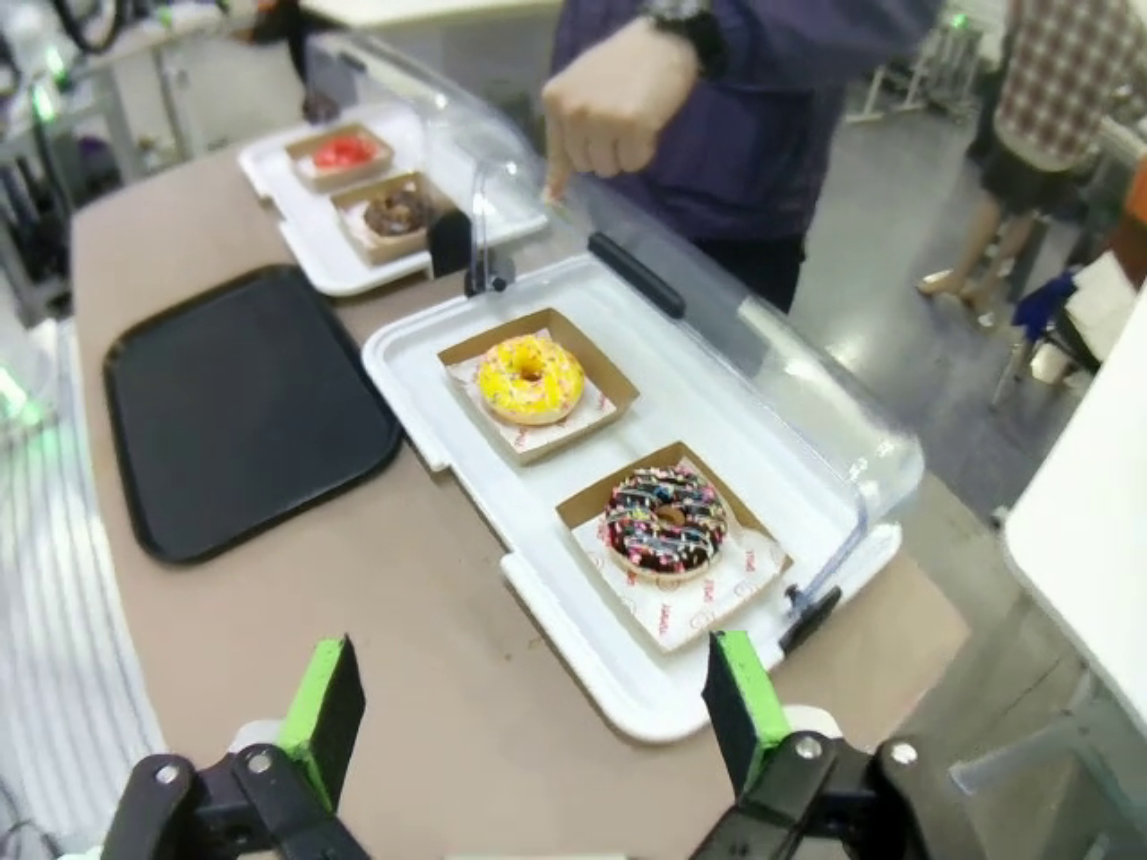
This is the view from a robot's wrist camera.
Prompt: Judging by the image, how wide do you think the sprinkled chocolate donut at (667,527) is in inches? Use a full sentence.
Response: The estimated width of the sprinkled chocolate donut at (667,527) is 3.6 inches.

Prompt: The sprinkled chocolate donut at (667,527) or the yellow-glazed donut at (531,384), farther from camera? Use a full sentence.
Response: Depth comparison of the sprinkled chocolate donut at (667,527) and the yellow-glazed donut at (531,384): the farther is the yellow-glazed donut.

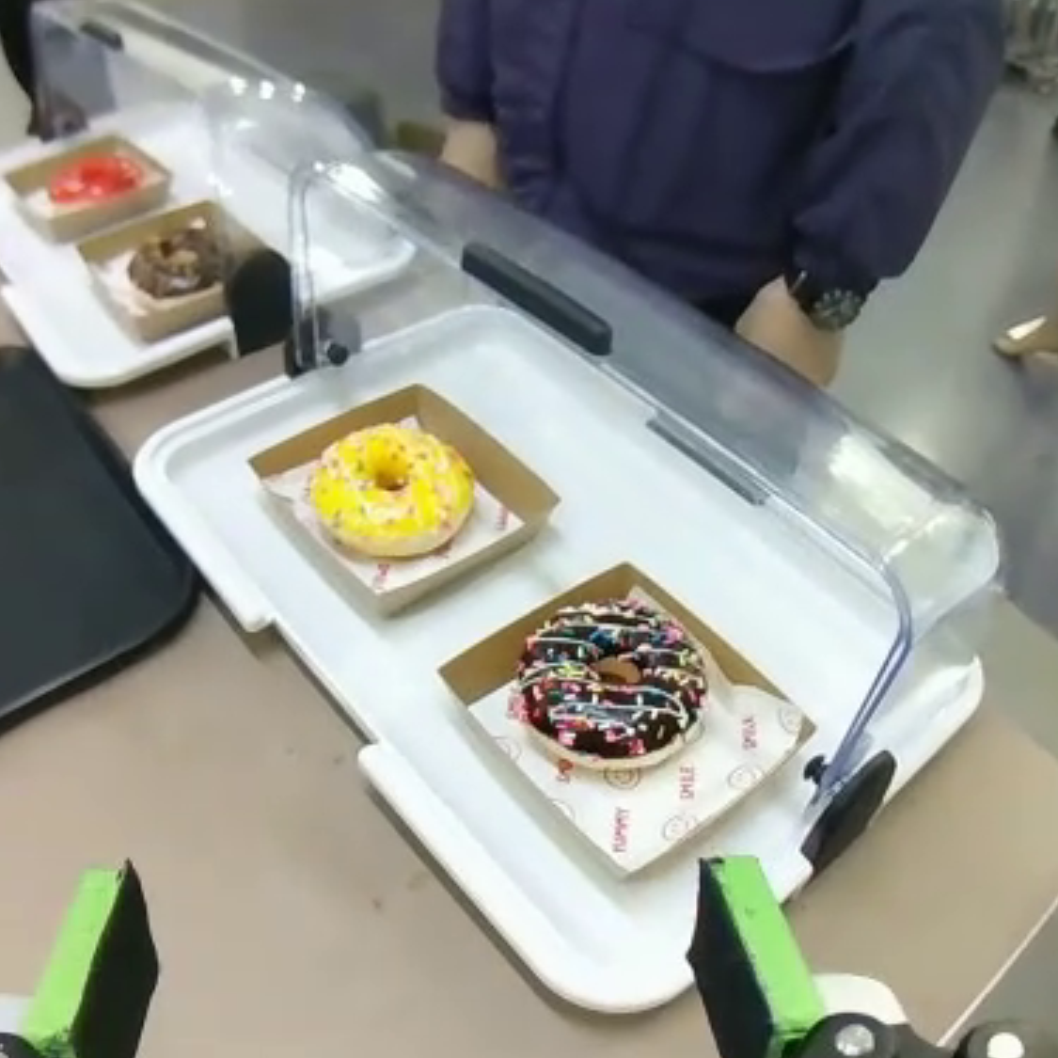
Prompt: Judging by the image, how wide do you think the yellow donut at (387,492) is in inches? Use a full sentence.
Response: The estimated width of the yellow donut at (387,492) is 3.6 inches.

